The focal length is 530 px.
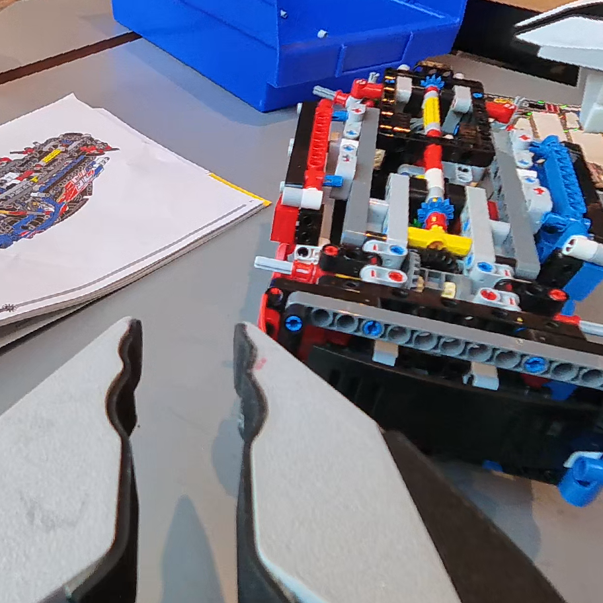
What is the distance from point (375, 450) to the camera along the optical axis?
0.303ft

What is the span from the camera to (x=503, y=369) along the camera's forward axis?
18.5cm

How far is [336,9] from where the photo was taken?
2.032 ft

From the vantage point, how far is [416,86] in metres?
0.34

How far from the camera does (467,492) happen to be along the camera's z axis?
8.50 inches

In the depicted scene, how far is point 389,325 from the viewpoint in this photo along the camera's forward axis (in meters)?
0.18

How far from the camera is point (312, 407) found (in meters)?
0.10

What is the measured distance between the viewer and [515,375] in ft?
0.63

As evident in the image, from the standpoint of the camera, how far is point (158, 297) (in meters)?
0.27
